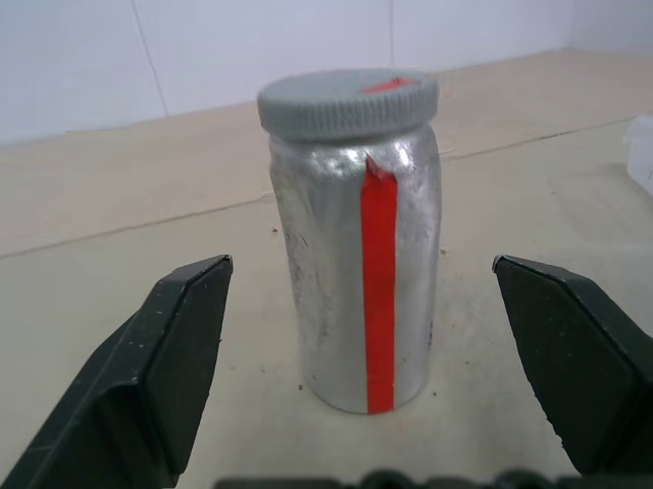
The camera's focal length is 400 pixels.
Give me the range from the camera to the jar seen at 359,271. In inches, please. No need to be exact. Looks like 4 inches.
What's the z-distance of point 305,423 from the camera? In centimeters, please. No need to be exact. Approximately 14 centimeters.
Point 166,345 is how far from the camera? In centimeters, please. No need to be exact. About 6 centimeters.
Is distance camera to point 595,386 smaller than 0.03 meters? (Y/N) N
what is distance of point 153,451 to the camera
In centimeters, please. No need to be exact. 6 centimeters.
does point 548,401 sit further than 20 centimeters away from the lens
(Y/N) N
